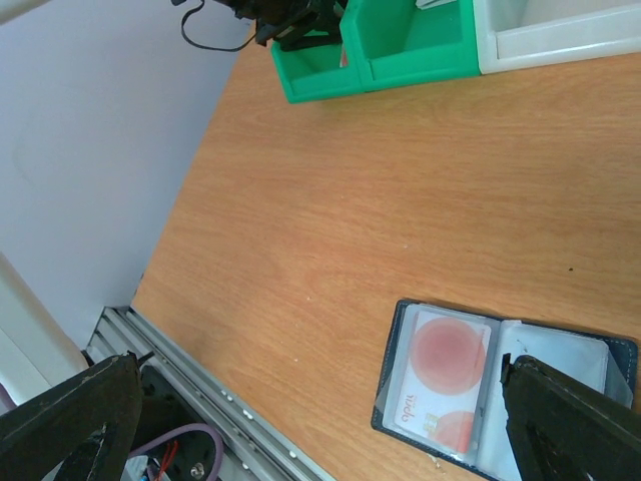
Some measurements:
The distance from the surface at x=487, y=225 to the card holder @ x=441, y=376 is 119mm.
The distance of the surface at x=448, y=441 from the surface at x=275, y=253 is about 264mm.
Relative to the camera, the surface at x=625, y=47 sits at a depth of 273mm.
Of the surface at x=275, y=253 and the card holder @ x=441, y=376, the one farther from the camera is the surface at x=275, y=253.
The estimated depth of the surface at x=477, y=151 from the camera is 331mm.
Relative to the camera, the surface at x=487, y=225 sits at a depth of 306mm.
